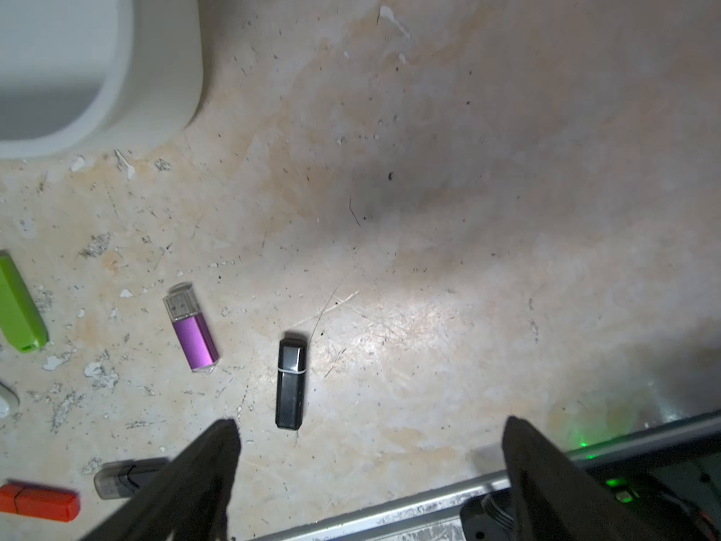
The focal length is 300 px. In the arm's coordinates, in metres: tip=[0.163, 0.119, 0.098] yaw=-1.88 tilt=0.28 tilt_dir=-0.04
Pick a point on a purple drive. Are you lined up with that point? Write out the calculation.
Purple drive: at (184, 312)
Going straight down, the gripper lands at: (372, 322)
Offset right in the image: about -0.115 m
Offset up in the image: about 0.004 m
Image right, in the arm's axes = (cos(yaw), sin(yaw)) = (cos(-1.88), sin(-1.88)) = (-0.304, -0.953)
Image up, in the arm's axes = (-sin(yaw), cos(yaw)) = (0.953, -0.304)
Move = offset right * image right + offset up * image up = -0.115 * (-0.304, -0.953) + 0.004 * (0.953, -0.304) = (0.039, 0.108) m
Goal = tip + move = (0.163, 0.119) + (0.039, 0.108) = (0.202, 0.227) m
Distance to move = sqrt(0.039^2 + 0.108^2) = 0.115 m
Lined up (within 0.02 m)? 0.115 >= 0.02, so no
